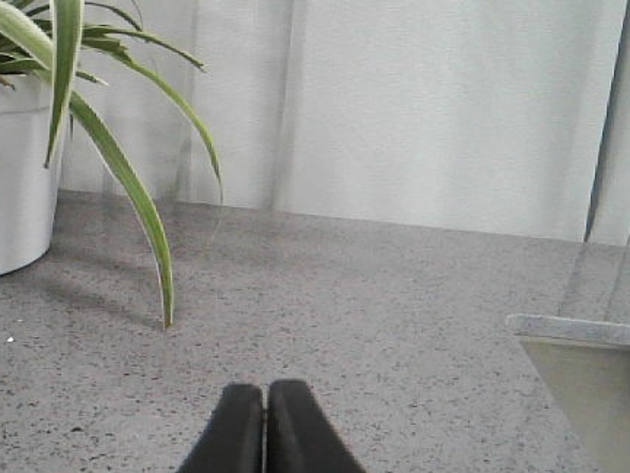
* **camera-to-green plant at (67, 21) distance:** 247 mm
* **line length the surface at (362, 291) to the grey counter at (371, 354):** 91 mm
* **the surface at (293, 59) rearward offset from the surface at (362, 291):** 109 mm
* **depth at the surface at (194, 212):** 635 mm
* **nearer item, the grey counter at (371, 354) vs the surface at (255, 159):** The grey counter at (371, 354)
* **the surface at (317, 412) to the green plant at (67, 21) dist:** 195 mm
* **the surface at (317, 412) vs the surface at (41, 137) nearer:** The surface at (317, 412)
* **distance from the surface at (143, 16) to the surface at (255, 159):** 154 mm
